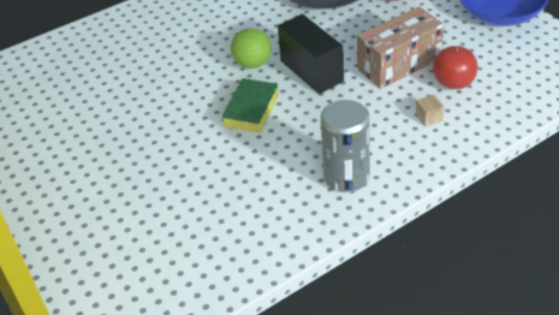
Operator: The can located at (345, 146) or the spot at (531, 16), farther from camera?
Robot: The spot at (531, 16)
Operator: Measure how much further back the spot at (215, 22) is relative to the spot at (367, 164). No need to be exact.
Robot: Around 0.3 metres
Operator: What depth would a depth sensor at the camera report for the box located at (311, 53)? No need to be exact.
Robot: Around 1.3 metres
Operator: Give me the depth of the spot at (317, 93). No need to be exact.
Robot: Around 1.3 metres
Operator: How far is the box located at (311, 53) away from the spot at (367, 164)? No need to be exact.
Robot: Around 0.2 metres
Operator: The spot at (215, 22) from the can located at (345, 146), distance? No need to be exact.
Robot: Around 0.5 metres
